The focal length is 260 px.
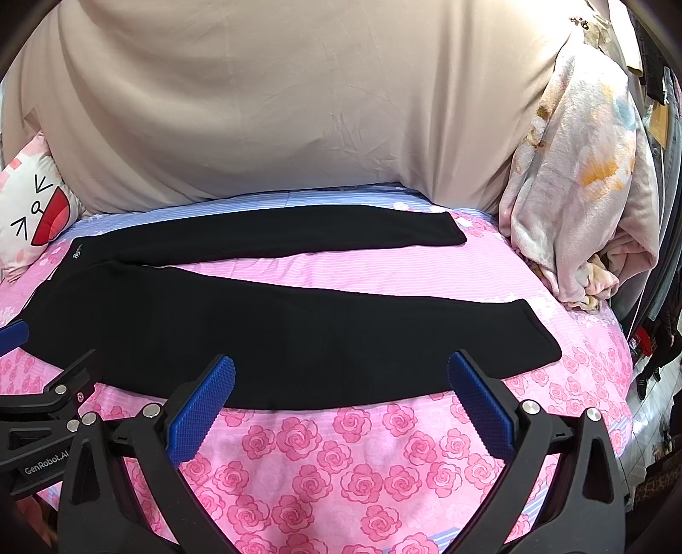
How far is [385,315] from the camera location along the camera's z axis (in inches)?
11.72

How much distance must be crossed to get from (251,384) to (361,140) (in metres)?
0.450

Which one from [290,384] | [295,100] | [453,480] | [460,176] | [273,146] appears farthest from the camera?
[460,176]

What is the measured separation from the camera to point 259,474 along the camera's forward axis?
0.153 meters

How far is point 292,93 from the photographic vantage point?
1.196ft

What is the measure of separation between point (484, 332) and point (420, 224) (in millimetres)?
266

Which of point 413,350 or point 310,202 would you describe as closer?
point 413,350

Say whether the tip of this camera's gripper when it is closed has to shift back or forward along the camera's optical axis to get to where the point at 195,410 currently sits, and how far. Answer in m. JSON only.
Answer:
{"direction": "back", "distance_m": 0.059}

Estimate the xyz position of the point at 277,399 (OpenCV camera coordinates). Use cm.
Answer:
(-5.5, 10.8, 20.8)

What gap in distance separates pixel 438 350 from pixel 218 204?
532mm

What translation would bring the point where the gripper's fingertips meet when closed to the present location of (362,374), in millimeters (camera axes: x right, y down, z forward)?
(19, 56, 105)

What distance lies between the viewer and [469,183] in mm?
525

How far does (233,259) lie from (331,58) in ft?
1.236

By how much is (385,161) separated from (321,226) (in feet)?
0.685

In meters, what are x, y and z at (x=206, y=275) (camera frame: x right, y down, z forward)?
(-0.197, -0.002, 0.349)

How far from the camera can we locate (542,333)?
0.269 m

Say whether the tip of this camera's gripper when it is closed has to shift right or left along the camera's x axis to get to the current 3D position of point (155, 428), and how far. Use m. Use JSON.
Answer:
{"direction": "left", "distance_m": 0.056}

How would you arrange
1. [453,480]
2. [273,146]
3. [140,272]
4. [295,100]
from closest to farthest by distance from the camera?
[453,480]
[140,272]
[295,100]
[273,146]

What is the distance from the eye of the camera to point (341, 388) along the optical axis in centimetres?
22.1

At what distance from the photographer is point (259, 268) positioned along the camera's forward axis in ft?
1.213

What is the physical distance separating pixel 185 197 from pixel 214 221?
0.173 meters

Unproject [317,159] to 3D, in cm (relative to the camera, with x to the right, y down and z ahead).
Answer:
(-4.4, -22.9, 47.7)

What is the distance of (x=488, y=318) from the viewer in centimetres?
29.5

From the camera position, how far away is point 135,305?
0.892 ft

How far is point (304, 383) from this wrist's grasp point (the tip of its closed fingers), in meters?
0.117

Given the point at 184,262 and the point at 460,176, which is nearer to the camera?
the point at 184,262

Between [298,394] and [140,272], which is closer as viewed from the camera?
[298,394]
